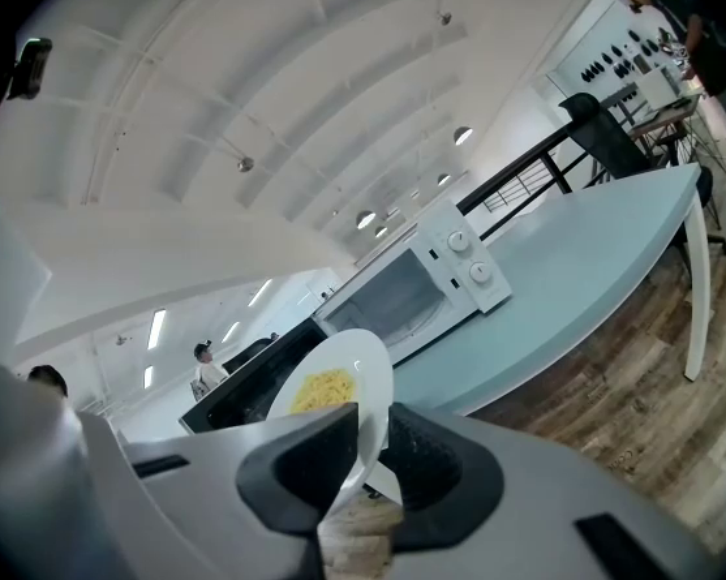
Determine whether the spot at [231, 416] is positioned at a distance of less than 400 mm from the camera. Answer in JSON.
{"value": true}
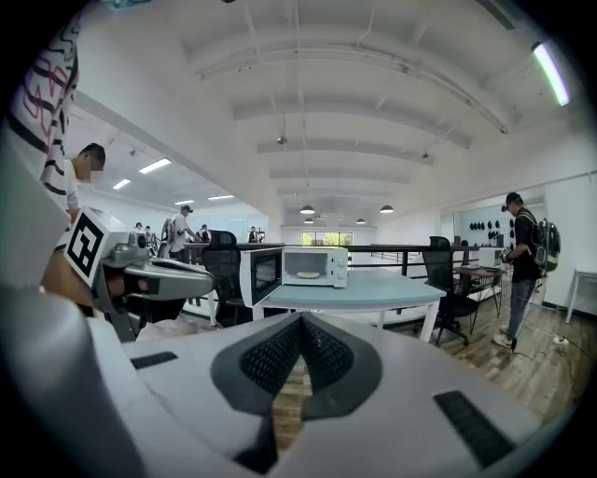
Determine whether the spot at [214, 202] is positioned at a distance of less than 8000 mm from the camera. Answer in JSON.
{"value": true}
